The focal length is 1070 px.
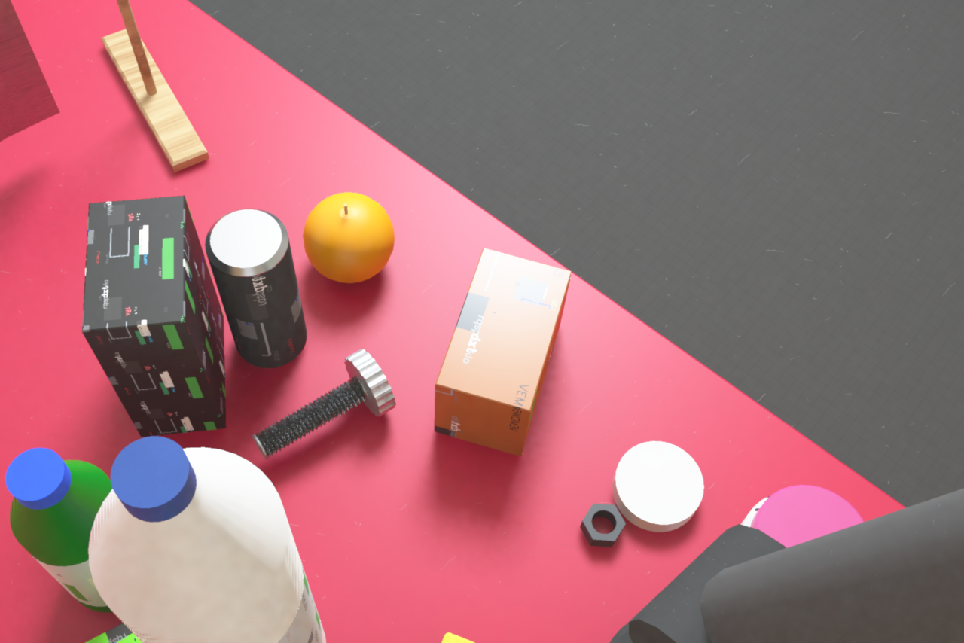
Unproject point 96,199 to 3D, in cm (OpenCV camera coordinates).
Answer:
(-30.9, -9.8, 85.8)

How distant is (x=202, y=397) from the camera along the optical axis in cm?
71.8

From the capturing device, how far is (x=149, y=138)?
891mm

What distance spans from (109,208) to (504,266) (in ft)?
0.867

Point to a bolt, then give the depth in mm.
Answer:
(332, 404), 745 mm

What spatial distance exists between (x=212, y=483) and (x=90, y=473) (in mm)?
191

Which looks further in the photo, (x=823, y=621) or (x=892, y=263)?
(x=892, y=263)

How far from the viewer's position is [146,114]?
88.9 centimetres

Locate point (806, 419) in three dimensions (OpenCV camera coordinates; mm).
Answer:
(444, 134, 1469)

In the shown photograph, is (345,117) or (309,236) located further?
(345,117)

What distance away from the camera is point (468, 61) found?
1770mm

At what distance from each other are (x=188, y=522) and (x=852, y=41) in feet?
5.528

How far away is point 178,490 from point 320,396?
0.339m

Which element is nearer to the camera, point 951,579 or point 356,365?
point 951,579

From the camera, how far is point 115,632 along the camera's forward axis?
0.660 metres

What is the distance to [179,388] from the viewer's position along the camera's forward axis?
0.702m

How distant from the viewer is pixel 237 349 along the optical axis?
2.576 ft

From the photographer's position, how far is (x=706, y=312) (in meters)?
1.547
